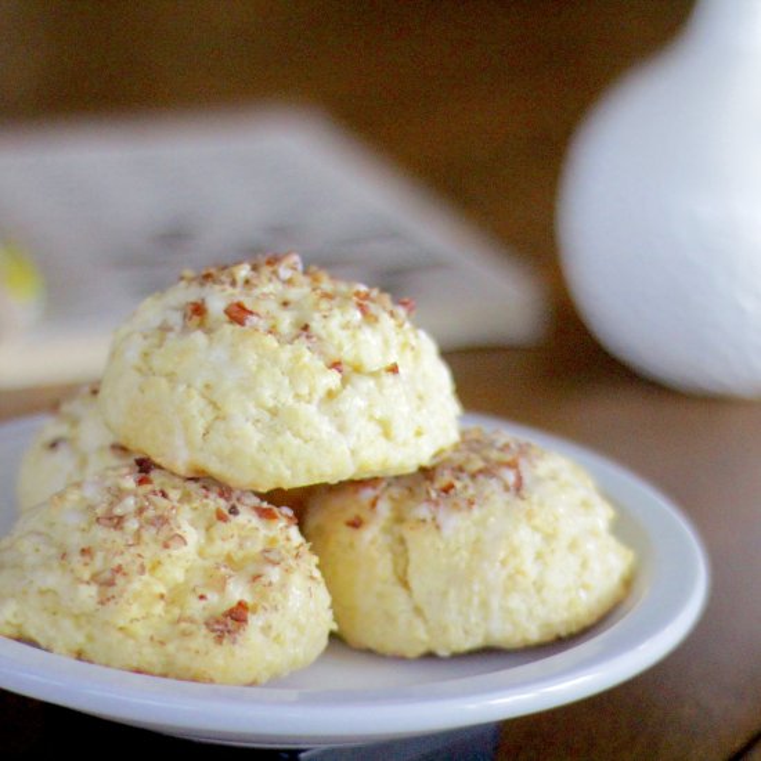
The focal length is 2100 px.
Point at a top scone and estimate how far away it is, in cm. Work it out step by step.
Location: (277, 378)
Edge pixels: (108, 364), (454, 395)
Span in pixels = sqrt((454 - 108)**2 + (395 - 364)**2) = 347 px
Real span ~ 7.0 cm
Distance = focal length * real span / span in pixels = 2100 * 7.0 / 347 = 42.4 cm
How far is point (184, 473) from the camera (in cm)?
42.1
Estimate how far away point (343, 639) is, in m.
0.44
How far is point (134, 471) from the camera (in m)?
0.42
